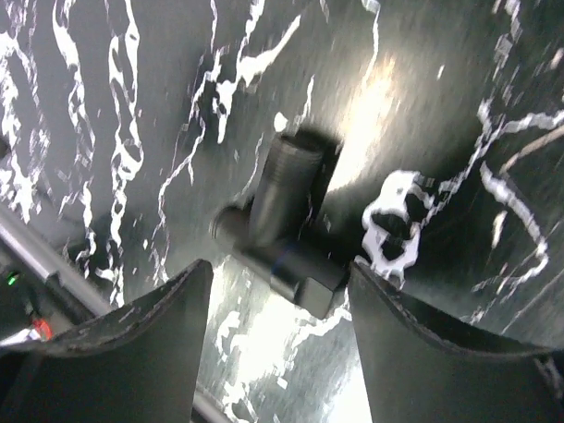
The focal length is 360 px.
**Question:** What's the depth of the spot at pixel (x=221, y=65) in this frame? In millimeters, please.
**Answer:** 161 mm

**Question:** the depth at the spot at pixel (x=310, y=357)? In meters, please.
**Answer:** 0.184 m

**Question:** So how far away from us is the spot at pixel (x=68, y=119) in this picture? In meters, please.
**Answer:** 0.241 m

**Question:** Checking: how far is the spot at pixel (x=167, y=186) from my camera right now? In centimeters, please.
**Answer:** 20.5 cm

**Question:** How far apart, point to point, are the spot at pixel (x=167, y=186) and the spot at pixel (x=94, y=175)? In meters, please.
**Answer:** 0.074 m

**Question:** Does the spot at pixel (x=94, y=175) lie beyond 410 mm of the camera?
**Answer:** no

